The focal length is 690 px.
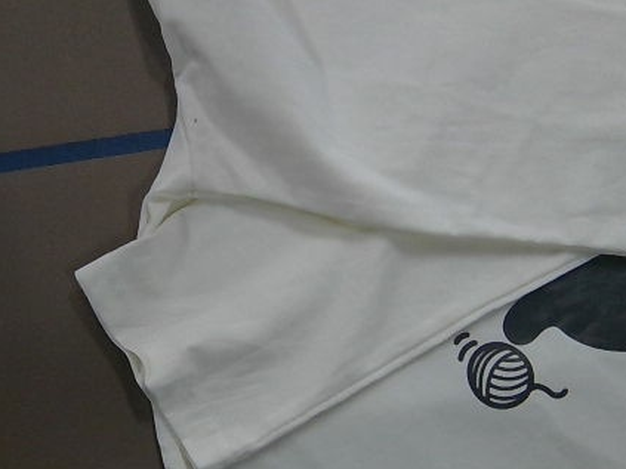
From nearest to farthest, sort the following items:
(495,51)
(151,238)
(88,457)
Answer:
(88,457)
(151,238)
(495,51)

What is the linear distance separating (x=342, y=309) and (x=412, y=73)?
12.3 cm

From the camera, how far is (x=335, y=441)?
303 millimetres

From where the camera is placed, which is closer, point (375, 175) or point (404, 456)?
point (404, 456)

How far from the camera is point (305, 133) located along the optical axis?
0.333 metres

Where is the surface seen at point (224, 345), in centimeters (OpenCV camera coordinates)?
(-4.0, 5.0, 30.7)

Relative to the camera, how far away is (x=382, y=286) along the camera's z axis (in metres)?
0.322

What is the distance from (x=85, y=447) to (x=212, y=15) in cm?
21.2

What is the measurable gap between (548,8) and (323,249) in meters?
0.173

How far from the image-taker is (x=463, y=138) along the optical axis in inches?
13.55

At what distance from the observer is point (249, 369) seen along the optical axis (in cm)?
30.6

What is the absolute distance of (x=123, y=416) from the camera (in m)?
0.298

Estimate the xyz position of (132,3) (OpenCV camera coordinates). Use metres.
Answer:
(-0.091, -0.116, 0.348)

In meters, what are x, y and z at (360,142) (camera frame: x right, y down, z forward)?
(0.022, -0.044, 0.335)

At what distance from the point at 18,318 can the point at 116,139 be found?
9.6cm

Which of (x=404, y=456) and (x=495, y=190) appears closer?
(x=404, y=456)

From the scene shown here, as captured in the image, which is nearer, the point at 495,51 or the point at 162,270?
the point at 162,270

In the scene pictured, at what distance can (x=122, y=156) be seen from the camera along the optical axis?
32.7cm

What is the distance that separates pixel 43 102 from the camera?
0.330m

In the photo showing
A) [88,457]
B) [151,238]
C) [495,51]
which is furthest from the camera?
[495,51]

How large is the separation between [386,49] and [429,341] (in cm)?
14.5

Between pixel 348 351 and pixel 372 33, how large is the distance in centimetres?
15.8

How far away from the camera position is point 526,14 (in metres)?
0.366
